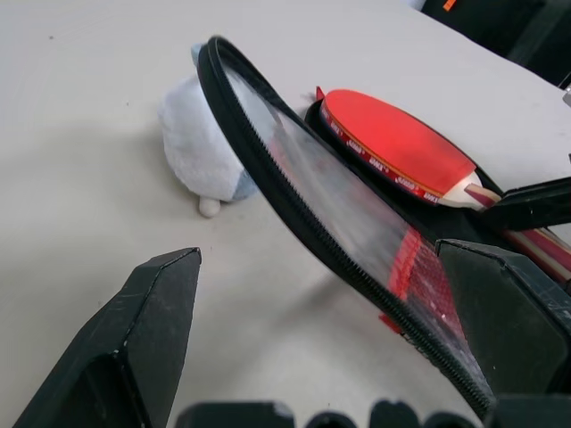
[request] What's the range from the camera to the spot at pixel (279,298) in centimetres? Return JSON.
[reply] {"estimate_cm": 19}
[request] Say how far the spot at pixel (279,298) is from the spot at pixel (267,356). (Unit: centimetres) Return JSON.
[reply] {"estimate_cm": 3}
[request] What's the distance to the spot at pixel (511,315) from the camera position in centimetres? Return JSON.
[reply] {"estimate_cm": 7}
